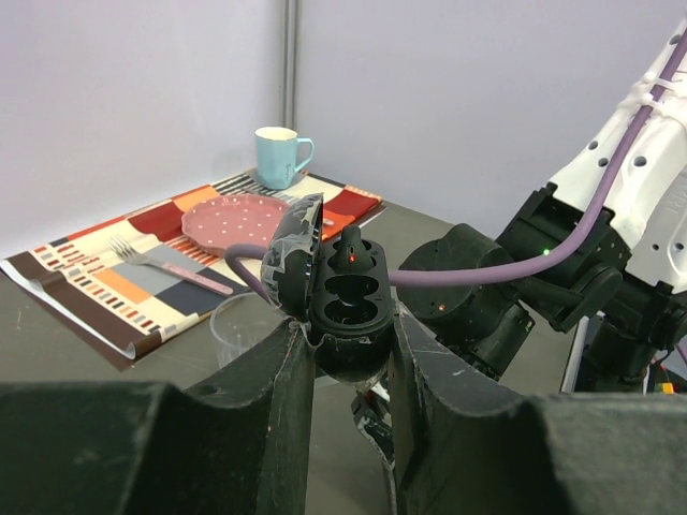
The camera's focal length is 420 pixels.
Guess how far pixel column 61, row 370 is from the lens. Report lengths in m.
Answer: 0.437 metres
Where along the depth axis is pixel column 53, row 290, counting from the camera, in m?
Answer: 0.540 metres
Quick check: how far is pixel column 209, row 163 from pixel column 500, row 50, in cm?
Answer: 59.7 centimetres
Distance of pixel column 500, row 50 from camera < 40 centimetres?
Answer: no
